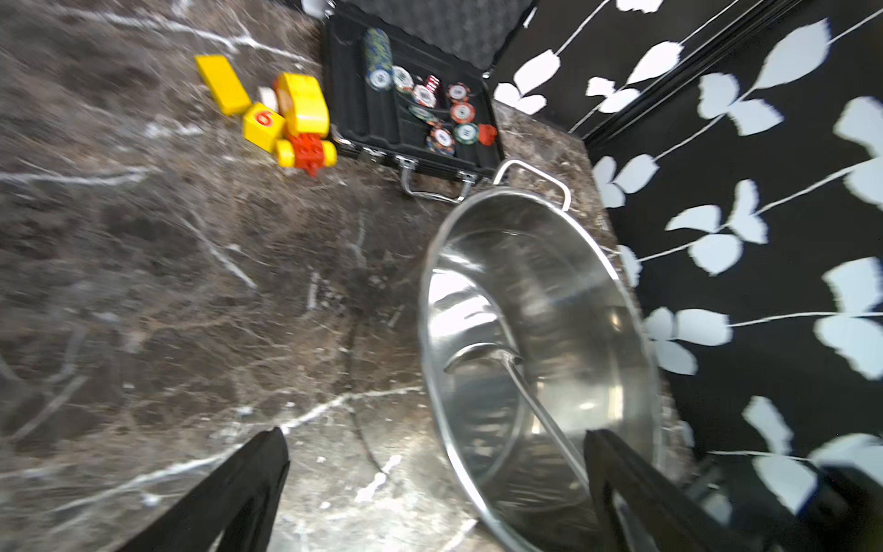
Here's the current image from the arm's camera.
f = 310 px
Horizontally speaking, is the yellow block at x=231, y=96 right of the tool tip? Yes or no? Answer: No
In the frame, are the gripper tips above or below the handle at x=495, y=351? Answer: In the frame, the gripper tips are below the handle at x=495, y=351.
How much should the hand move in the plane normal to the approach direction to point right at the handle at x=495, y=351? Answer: It's 8.0 cm right and 18.9 cm down in the gripper's frame.
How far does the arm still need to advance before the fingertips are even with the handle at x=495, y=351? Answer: Still 25.6 cm.
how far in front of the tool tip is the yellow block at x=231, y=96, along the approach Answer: It's 31.2 cm.
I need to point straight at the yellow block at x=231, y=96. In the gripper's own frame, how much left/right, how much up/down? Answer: Go 21.7 cm left and 9.1 cm up.
